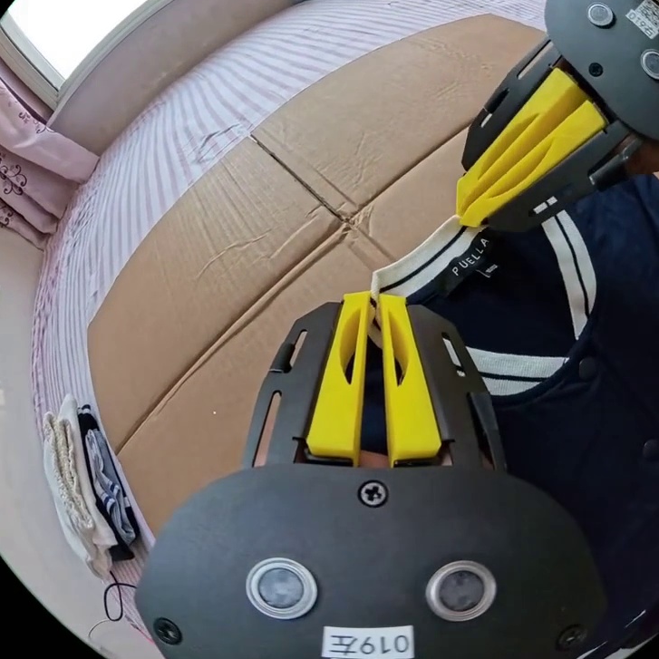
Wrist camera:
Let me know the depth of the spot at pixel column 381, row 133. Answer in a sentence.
The distance from the camera to the spot at pixel column 381, row 133 comes out to 255 millimeters.
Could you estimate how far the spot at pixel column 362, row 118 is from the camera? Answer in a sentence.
Along the camera's viewing axis, the spot at pixel column 362, row 118 is 270 millimeters out.
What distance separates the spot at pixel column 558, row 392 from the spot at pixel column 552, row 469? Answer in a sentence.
The estimated distance from the spot at pixel column 552, row 469 to the spot at pixel column 558, row 392 is 66 millimeters.
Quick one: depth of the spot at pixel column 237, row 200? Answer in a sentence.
The z-distance from the camera to the spot at pixel column 237, row 200 is 316 millimeters.
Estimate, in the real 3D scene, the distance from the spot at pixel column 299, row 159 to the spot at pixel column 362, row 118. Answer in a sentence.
The spot at pixel column 299, row 159 and the spot at pixel column 362, row 118 sit about 105 millimeters from each other.
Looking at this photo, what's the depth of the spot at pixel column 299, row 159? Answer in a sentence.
The picture puts the spot at pixel column 299, row 159 at a depth of 292 millimeters.
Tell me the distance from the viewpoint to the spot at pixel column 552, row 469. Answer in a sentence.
The estimated depth of the spot at pixel column 552, row 469 from the camera is 140 millimeters.
